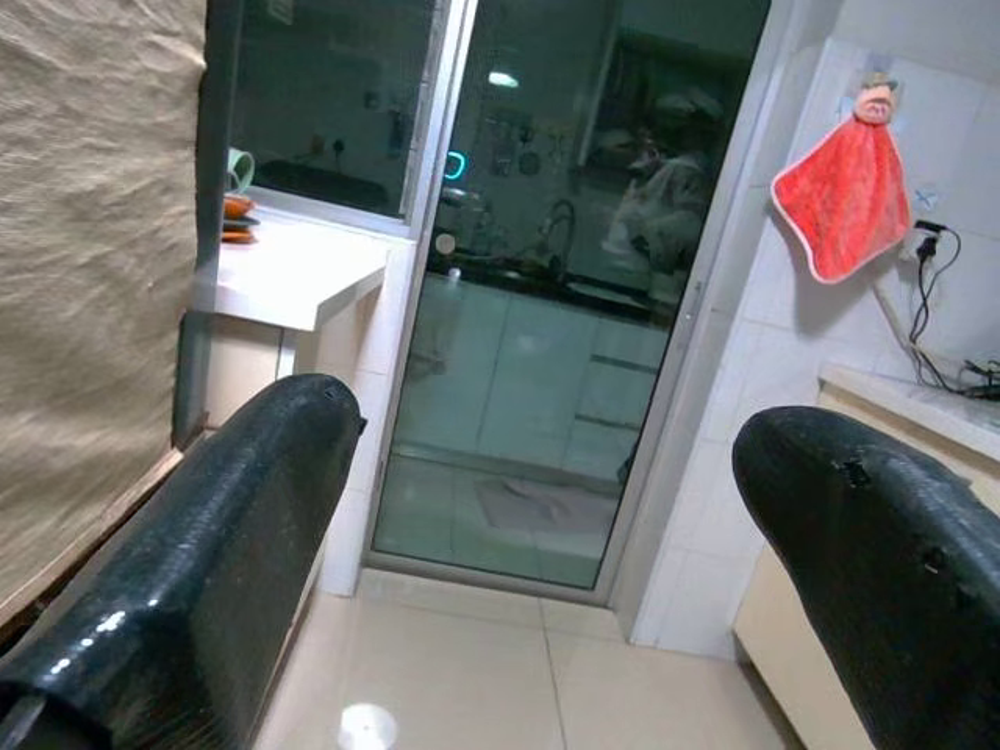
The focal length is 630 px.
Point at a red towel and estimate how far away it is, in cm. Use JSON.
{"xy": [841, 199], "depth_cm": 109.0}
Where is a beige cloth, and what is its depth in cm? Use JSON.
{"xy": [99, 74], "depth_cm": 33.4}
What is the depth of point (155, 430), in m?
0.47
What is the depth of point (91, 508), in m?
0.41
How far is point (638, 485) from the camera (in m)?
1.42
